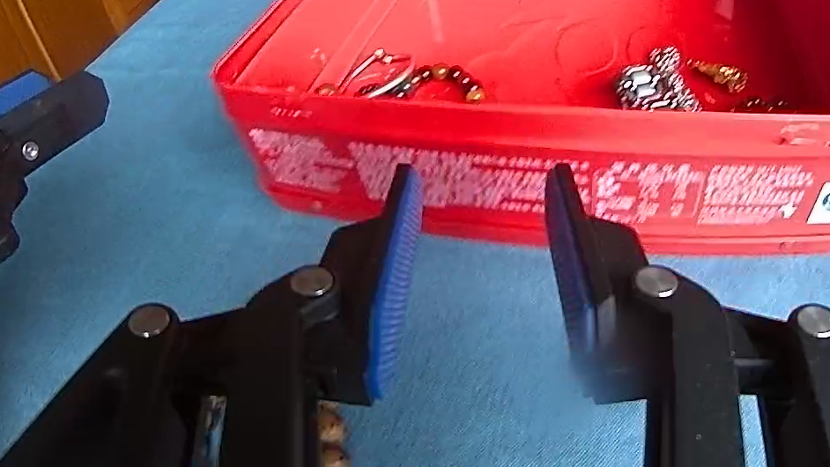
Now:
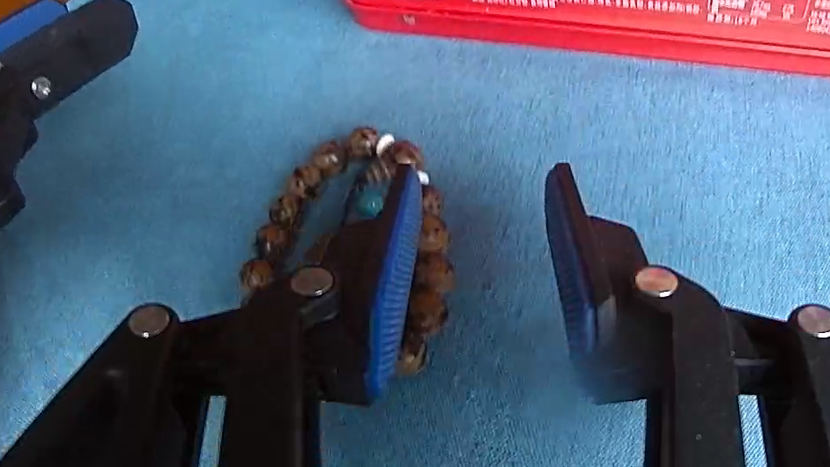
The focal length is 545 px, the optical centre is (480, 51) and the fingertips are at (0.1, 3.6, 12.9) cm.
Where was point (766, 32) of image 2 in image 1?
[655, 226]
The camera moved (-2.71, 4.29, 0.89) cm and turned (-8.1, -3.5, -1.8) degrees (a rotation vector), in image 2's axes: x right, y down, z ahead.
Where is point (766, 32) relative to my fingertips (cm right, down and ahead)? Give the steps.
In image 1: (655, 226)
Lens distortion: too large to triangulate
Depth by eye ~ 16.3 cm
Right of the camera ~ 9.5 cm
Down from the camera ~ -0.6 cm
Offset = (right, down, depth) - fingertips = (9.5, -0.6, 16.3) - (0.1, 3.6, 12.9) = (9.4, -4.2, 3.4) cm
Between the fingers? no
